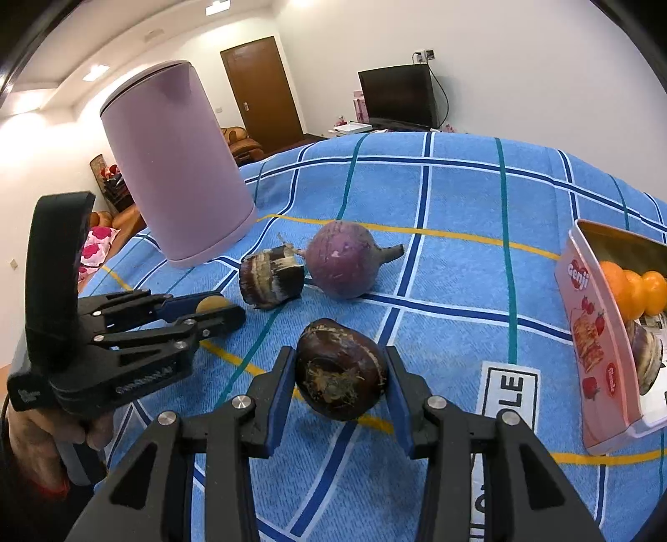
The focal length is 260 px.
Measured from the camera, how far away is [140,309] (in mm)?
149

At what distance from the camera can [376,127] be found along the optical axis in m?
1.759

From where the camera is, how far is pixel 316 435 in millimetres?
114

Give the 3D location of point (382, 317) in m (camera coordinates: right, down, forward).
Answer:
(0.029, 0.019, 0.159)

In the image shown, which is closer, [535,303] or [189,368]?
[189,368]

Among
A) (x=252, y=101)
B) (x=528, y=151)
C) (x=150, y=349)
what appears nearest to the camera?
(x=150, y=349)

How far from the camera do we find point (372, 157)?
246 millimetres

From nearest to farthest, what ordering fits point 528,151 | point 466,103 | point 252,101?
1. point 528,151
2. point 466,103
3. point 252,101

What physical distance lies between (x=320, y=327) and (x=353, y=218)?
15.6cm

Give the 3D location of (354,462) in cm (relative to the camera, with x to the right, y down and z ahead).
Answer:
(0.9, 8.3, 10.1)

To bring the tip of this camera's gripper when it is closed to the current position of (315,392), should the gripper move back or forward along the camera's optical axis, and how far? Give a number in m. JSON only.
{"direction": "back", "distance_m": 0.029}

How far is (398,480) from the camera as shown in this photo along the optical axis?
0.294ft

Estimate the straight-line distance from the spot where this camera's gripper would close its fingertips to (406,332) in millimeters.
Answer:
45

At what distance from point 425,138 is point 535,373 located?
0.243 m

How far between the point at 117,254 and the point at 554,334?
529 mm

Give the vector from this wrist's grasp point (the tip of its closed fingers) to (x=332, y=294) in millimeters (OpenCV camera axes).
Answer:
(-4, -32, 35)

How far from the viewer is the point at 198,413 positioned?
132 mm

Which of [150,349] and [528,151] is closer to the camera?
[150,349]

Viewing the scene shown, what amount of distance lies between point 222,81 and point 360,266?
4493 mm

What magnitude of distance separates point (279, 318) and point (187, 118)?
0.705 ft

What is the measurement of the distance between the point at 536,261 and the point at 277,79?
4.554 meters

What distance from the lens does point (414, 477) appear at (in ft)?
0.292

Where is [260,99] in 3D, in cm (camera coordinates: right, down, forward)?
(-122.0, -302.1, 316.7)

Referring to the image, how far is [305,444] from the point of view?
0.112 metres

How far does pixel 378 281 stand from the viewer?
18.2 cm

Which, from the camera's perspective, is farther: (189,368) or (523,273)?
(523,273)

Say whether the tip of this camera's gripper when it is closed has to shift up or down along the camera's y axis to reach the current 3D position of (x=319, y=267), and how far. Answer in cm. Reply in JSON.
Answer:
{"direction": "up", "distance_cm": 4.8}
